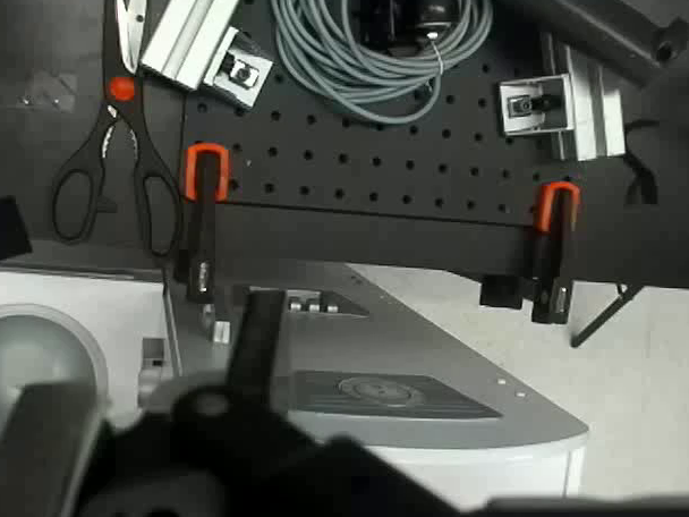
Operator: What's the distance to point (384, 185) from the camera position? Use centimeters. Round it. Answer in a sentence.
Robot: Seen from the camera, point (384, 185) lies at a depth of 59 centimeters.
Operator: When you look at this picture and think about how far things are from the camera, which would you say is nearer, point (74, 484) or point (400, 157)? Answer in a sentence.
Robot: Weighing point (74, 484) against point (400, 157) for camera distance, the nearer is point (74, 484).
Operator: Point (384, 185) to point (74, 484), how far? Use centimeters. Round it. Answer in a sentence.
Robot: Measured point to point, point (384, 185) and point (74, 484) are 50 centimeters apart.
Operator: Please compute the straight-line distance between point (362, 70) and point (400, 157). Use centimeters. Round it. Answer in a sentence.
Robot: A straight line from point (362, 70) to point (400, 157) would be 7 centimeters long.
Operator: Could you estimate how far point (10, 393) is from the camera? Use centimeters. Round it. Answer in a sentence.
Robot: The camera is separated from point (10, 393) by 83 centimeters.
